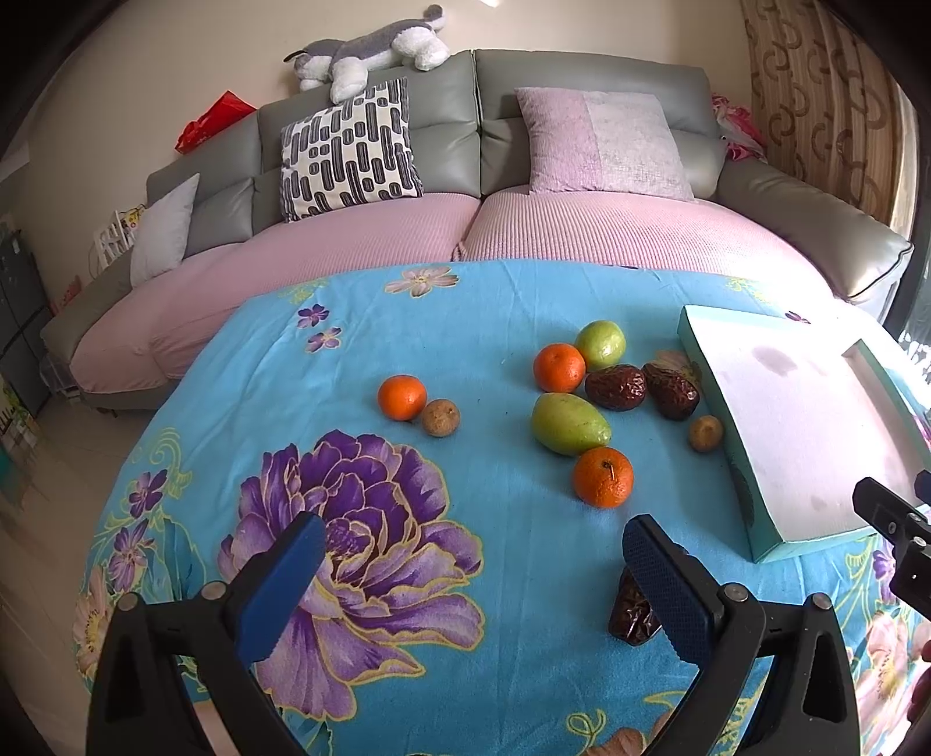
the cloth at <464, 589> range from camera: 7 in.
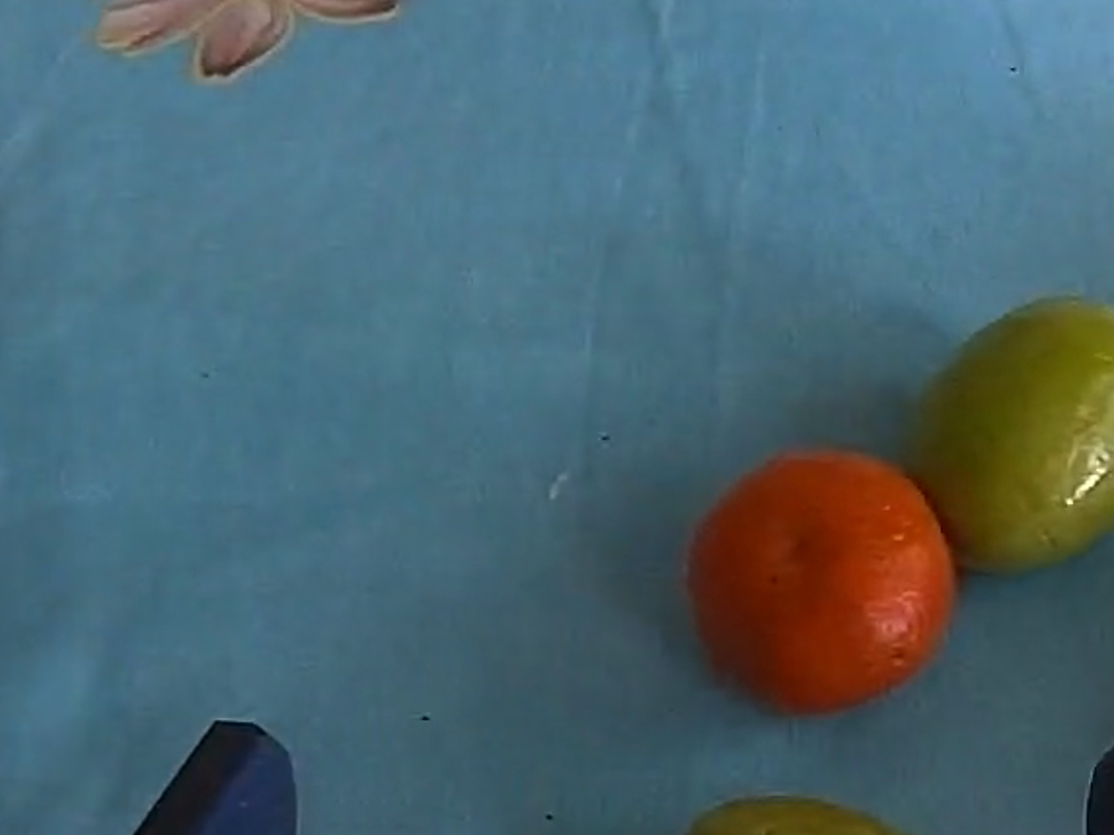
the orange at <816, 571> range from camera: 7 in.
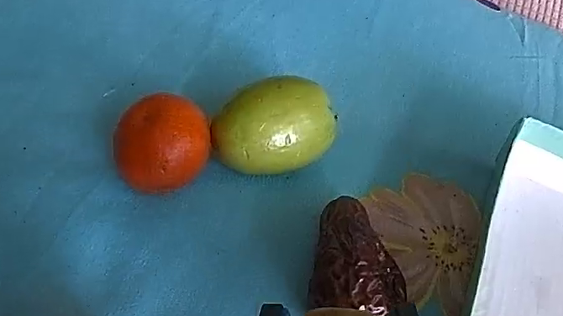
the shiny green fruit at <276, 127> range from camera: 8 in.
